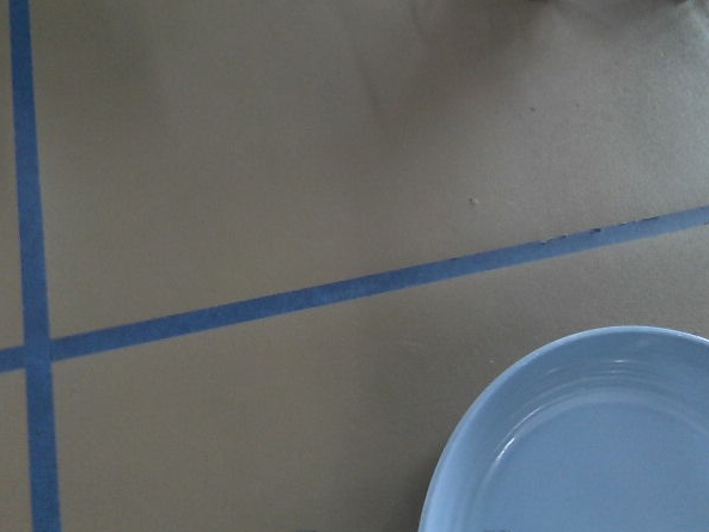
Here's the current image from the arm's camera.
camera range to the surface at (494, 420) ... 8.7 inches
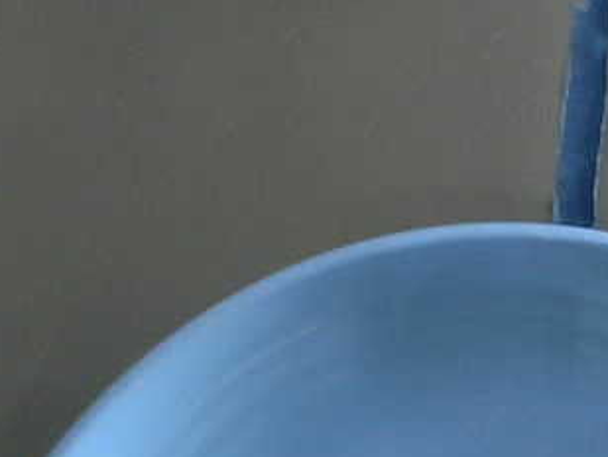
camera range to the surface at (453, 197) ... 8.1 inches
